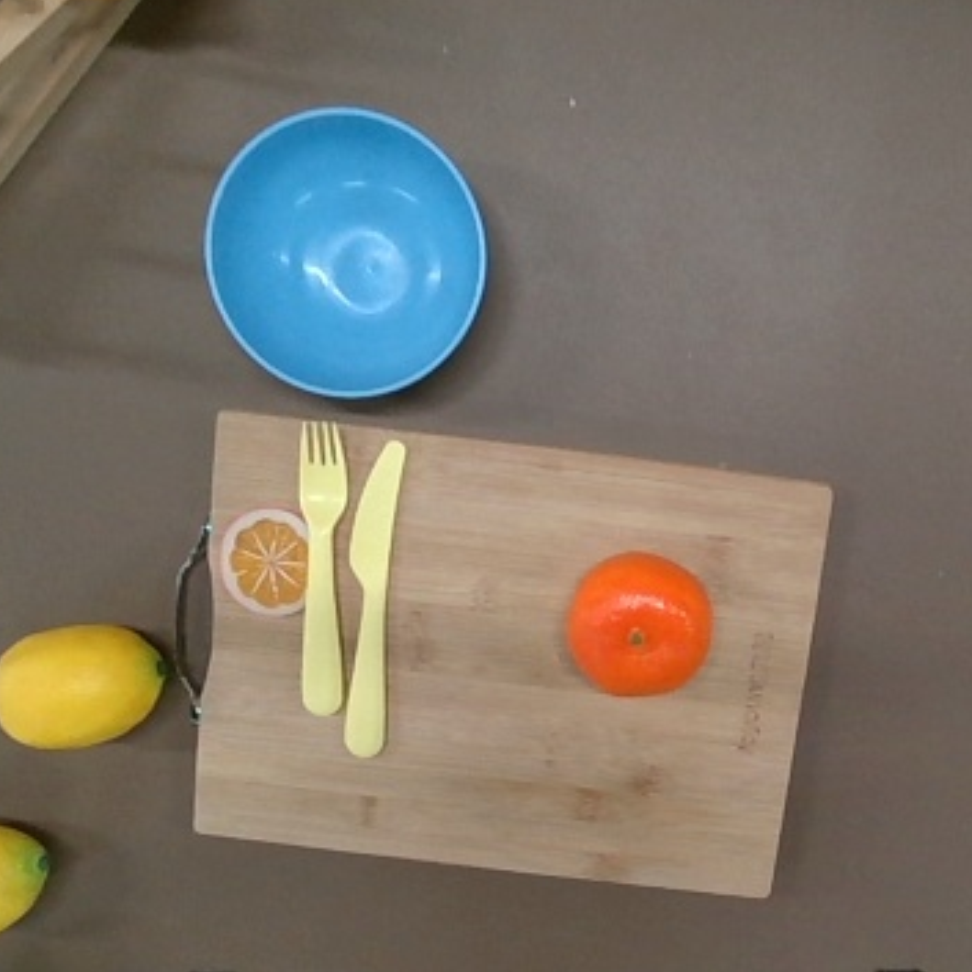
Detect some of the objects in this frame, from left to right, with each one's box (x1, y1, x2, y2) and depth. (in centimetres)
- wooden cutting board: [196, 413, 832, 898]; 59.5 cm
- blue bowl: [204, 107, 487, 399]; 55.0 cm
- orange slice: [218, 509, 308, 617]; 57.2 cm
- yellow fork: [297, 421, 350, 716]; 56.5 cm
- yellow knife: [344, 441, 405, 757]; 57.2 cm
- orange tomato: [564, 551, 713, 697]; 52.5 cm

